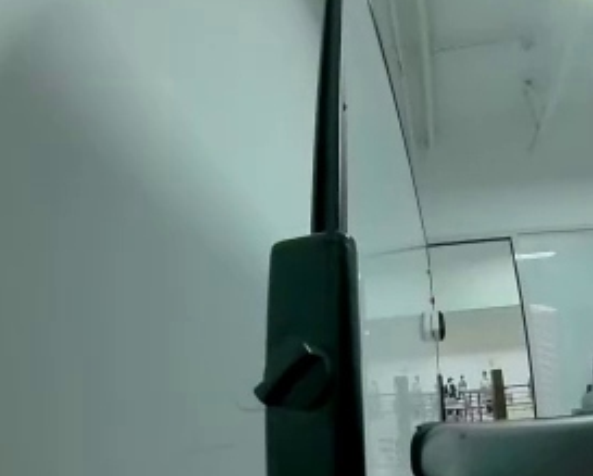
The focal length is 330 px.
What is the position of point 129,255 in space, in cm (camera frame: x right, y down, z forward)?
(-19.8, 1.4, 39.0)

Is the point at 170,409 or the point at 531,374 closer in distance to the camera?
the point at 170,409

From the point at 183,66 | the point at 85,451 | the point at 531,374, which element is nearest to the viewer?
the point at 85,451

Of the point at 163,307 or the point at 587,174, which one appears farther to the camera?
the point at 587,174

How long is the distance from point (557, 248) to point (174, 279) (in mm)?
2416

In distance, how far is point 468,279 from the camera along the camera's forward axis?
7.012ft

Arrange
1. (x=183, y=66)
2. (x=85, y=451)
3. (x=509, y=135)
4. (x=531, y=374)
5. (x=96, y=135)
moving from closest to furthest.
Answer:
(x=85, y=451) → (x=96, y=135) → (x=183, y=66) → (x=531, y=374) → (x=509, y=135)

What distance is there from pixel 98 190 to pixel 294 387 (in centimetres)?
36.3

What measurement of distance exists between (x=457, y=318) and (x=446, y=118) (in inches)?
62.85

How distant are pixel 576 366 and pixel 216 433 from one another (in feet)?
7.347

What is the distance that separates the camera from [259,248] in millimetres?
689

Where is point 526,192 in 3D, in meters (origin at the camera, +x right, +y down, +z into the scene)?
(1.676, -0.424, 2.103)

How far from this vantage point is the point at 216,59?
63.6 centimetres

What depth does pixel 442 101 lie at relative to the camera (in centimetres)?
229.6

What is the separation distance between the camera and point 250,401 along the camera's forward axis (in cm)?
53.4

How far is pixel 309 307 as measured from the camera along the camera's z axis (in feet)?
0.346

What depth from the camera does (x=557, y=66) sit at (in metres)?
1.721

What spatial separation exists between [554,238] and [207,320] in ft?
7.877

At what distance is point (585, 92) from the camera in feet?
6.209

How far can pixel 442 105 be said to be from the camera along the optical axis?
2325 millimetres

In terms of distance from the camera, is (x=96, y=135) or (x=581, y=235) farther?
(x=581, y=235)

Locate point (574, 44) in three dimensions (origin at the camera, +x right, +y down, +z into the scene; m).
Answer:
(1.605, -1.345, 1.534)

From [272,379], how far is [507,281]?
2.391 m
